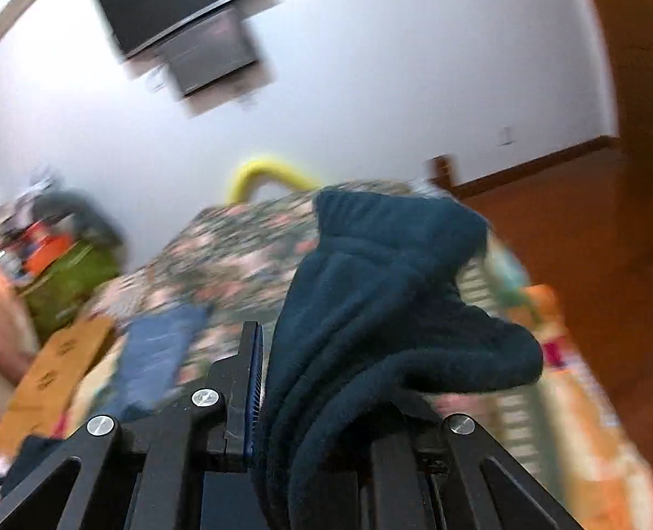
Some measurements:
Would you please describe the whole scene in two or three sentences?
A black gripper is working in a room with a pale wall and a reddish-brown floor, and it is holding up a piece of dark fabric. Behind it is a surface covered with patterned cloths, with assorted colourful items piled up at the left. The background is somewhat blurry.

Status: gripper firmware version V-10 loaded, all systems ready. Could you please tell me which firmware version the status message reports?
The status message reports firmware version V-10.

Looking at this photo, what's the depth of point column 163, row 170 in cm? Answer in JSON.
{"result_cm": 146.1}

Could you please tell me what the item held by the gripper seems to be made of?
Soft, fuzzy fabric

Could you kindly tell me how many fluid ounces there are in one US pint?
There are 16 US fluid ounces in one US pint.

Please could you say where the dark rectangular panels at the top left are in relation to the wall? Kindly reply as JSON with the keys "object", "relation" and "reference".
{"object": "dark rectangular panels", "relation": "on", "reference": "wall"}

